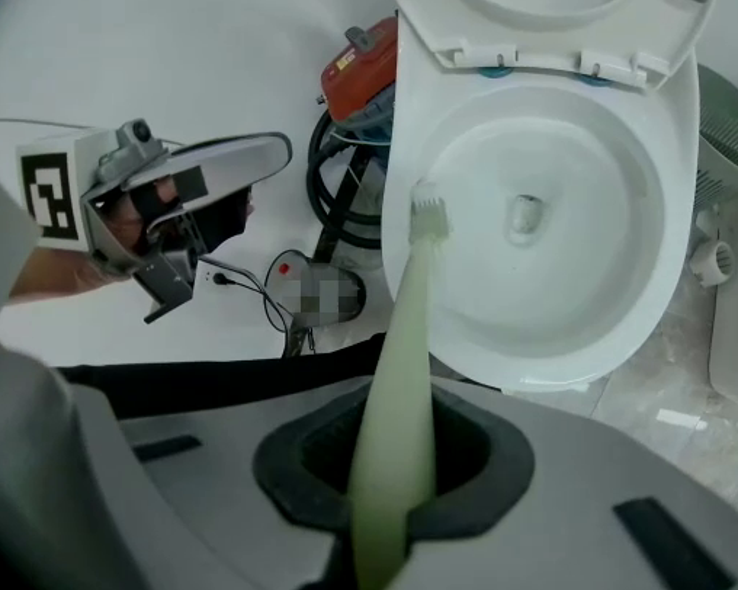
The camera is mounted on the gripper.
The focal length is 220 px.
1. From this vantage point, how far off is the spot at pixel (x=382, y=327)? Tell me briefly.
Estimated at 76.8 centimeters.
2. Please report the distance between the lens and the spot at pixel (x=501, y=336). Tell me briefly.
It's 24.7 centimeters away.
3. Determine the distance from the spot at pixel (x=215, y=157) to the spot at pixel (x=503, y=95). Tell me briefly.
Somewhere around 35.7 centimeters.
